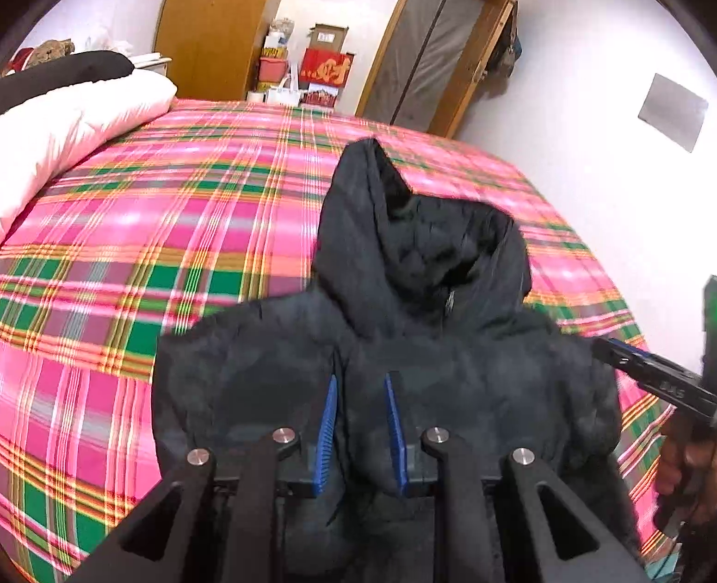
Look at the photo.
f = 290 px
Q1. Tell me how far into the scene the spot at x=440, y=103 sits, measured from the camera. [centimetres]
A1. Approximately 233.8 centimetres.

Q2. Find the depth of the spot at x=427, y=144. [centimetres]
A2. The spot at x=427, y=144 sits about 88.0 centimetres away.

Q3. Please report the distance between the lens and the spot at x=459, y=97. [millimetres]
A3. Estimated at 1771 millimetres.

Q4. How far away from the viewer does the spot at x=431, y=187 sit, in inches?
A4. Approximately 24.1 inches.

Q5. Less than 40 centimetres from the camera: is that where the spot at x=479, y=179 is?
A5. no

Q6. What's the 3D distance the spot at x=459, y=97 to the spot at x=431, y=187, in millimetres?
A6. ~1863 millimetres

